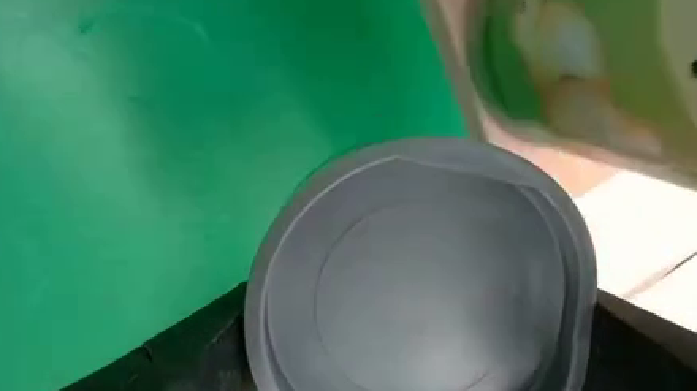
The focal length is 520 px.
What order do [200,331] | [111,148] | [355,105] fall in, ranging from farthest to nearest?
[355,105]
[111,148]
[200,331]

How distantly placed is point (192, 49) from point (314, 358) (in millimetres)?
195

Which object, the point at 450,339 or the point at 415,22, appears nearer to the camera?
the point at 450,339

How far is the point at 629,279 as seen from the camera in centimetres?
36.9

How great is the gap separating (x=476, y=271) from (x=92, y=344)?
9.60 inches

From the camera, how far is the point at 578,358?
93mm

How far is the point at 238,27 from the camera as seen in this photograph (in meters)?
0.258

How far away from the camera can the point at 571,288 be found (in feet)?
0.318

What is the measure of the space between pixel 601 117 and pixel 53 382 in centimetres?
29.0

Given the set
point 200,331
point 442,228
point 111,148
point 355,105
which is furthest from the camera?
point 355,105

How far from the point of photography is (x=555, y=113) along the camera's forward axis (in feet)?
0.393

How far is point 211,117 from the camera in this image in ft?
0.869

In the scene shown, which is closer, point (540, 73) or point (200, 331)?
point (200, 331)

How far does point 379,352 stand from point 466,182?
0.038 metres

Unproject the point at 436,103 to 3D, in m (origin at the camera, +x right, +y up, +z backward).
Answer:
(0.050, 0.052, -0.296)

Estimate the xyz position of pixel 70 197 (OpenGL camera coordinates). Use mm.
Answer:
(-133, -1, -256)

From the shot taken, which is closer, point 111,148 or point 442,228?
point 442,228

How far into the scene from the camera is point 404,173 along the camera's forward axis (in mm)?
97

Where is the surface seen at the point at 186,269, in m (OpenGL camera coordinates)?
(-0.086, -0.040, -0.279)

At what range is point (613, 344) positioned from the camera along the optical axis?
0.083m

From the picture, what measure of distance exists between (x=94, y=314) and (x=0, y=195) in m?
0.072

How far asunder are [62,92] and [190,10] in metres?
0.069

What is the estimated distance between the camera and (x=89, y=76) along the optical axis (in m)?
0.246
